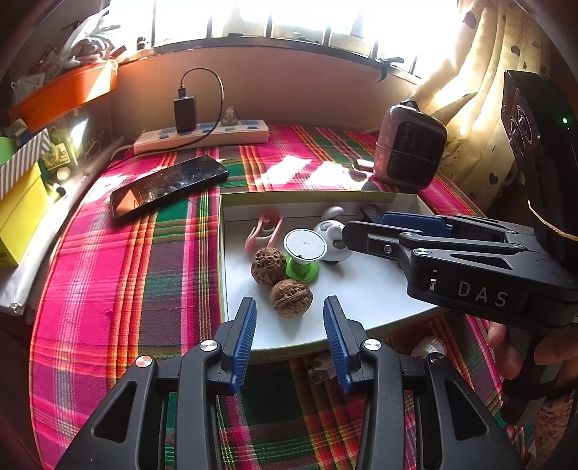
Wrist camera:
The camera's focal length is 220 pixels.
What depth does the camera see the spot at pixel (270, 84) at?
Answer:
41.8 cm.
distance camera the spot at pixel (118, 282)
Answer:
15.6 cm.
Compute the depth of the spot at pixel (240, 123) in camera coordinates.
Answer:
37.6 cm.
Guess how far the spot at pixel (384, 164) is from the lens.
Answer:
30.1 cm.
